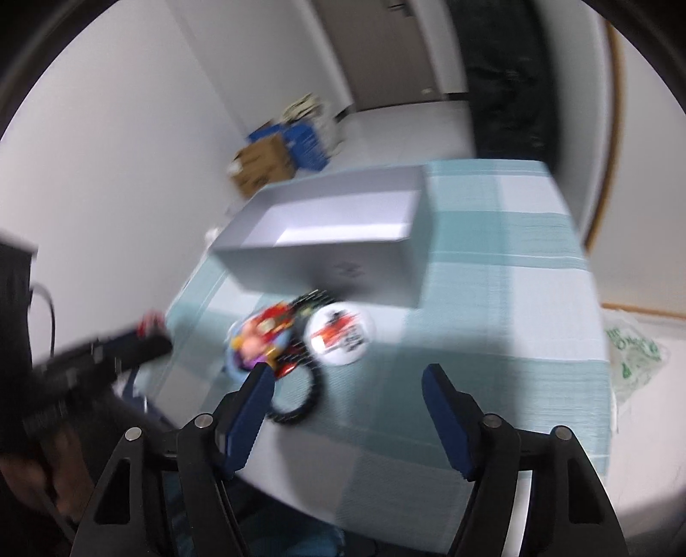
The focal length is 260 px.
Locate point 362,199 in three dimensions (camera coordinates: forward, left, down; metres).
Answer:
(0.236, -0.013, -0.092)

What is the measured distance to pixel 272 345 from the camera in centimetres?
17.3

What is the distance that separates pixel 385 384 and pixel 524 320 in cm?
10.1

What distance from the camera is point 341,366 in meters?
0.17

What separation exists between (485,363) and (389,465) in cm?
8.2

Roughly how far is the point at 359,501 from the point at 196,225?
1.22m

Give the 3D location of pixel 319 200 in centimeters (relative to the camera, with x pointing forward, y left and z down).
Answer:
(25.5, 3.0, -9.9)

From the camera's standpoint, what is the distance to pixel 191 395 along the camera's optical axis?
19.9 centimetres

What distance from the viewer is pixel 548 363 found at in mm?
122

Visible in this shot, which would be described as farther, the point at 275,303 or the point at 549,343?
the point at 275,303

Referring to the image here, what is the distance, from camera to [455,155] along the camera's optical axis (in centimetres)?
108.8

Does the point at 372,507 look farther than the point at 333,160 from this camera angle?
No

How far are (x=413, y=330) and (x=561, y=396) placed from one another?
0.11 m

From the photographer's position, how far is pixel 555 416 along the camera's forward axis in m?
0.10

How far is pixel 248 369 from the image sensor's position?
0.18 m

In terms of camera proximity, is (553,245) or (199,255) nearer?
(553,245)

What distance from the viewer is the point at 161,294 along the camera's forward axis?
898 millimetres

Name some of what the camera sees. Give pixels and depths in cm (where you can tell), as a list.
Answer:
- plastic bag (634, 351)
- black bead bracelet (299, 398)
- round white badge (340, 332): 17.5 cm
